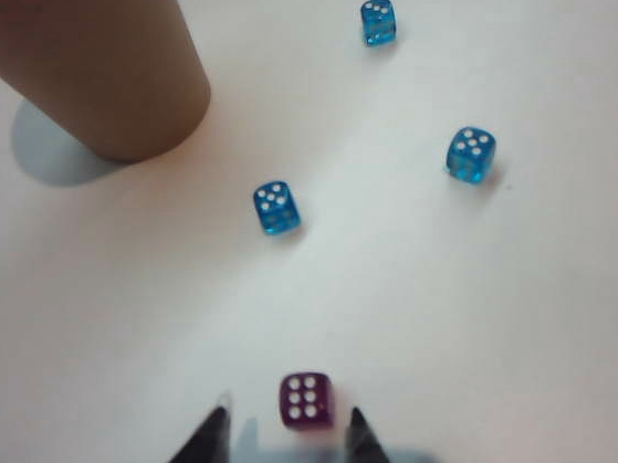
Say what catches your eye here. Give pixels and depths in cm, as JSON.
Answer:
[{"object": "tiny purple die", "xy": [305, 401], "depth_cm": 12.1}]

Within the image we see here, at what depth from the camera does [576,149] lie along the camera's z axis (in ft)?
0.49

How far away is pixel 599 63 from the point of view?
0.16 metres

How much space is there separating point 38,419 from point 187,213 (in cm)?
7.4

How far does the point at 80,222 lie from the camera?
0.18 meters

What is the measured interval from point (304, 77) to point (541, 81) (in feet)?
0.28

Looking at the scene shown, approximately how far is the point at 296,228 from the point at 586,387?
0.09 m

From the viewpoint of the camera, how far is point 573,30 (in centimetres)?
17.3

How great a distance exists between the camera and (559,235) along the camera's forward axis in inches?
5.46

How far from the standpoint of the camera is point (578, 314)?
0.13 m

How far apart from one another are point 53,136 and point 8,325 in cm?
7.8

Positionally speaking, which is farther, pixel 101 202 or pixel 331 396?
pixel 101 202

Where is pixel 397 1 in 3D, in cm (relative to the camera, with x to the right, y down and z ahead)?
(3.5, -9.2, 19.9)

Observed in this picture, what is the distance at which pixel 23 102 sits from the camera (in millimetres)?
219

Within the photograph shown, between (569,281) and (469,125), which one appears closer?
(569,281)

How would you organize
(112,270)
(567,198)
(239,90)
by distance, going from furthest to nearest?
(239,90) → (112,270) → (567,198)

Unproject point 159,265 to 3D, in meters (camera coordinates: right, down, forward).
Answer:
(-0.048, 0.011, 0.164)

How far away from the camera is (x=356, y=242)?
0.15m
